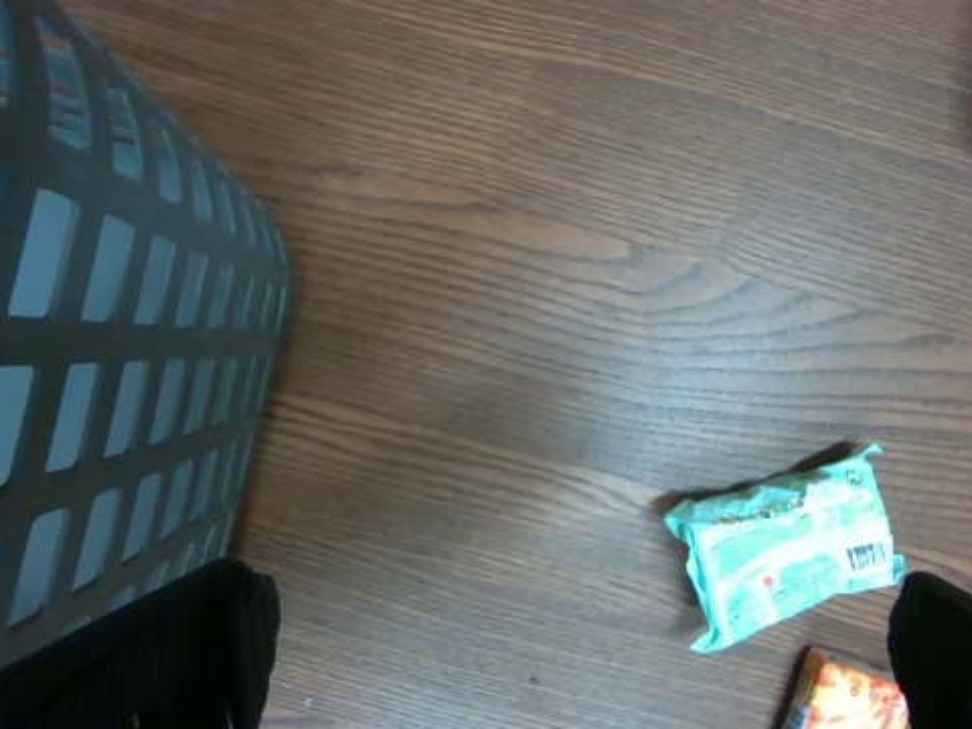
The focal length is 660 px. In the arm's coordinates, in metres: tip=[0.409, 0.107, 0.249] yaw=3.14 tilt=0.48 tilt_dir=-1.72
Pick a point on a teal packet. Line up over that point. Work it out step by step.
Teal packet: pixel (790, 537)
Going straight down, the gripper lands at: (542, 438)
Error right in the picture: about 0.126 m
Error up in the picture: about -0.048 m
Picture right, in the arm's axes = (cos(yaw), sin(yaw)) = (cos(3.14), sin(3.14)) = (-1.000, 0.002)
Picture up, in the arm's axes = (-sin(yaw), cos(yaw)) = (-0.002, -1.000)
Move = error right * picture right + error up * picture up = 0.126 * (-1.000, 0.002) + (-0.048) * (-0.002, -1.000) = (-0.126, 0.048) m
New position = tip + move = (0.409, 0.107) + (-0.126, 0.048) = (0.283, 0.155) m
Length of the move = sqrt((-0.126)^2 + 0.048^2) = 0.135 m
Lined up before the move (within 0.02 m)? 0.135 >= 0.02, so no
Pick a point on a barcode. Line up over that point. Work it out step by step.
Barcode: pixel (867, 555)
Going straight down, the gripper lands at: (542, 438)
Error right in the picture: about 0.170 m
Error up in the picture: about -0.059 m
Picture right, in the arm's axes = (cos(yaw), sin(yaw)) = (cos(3.14), sin(3.14)) = (-1.000, 0.002)
Picture up, in the arm's axes = (-sin(yaw), cos(yaw)) = (-0.002, -1.000)
Move = error right * picture right + error up * picture up = 0.170 * (-1.000, 0.002) + (-0.059) * (-0.002, -1.000) = (-0.170, 0.059) m
New position = tip + move = (0.409, 0.107) + (-0.170, 0.059) = (0.239, 0.166) m
Length of the move = sqrt((-0.170)^2 + 0.059^2) = 0.180 m
Lined up before the move (within 0.02 m)? 0.180 >= 0.02, so no
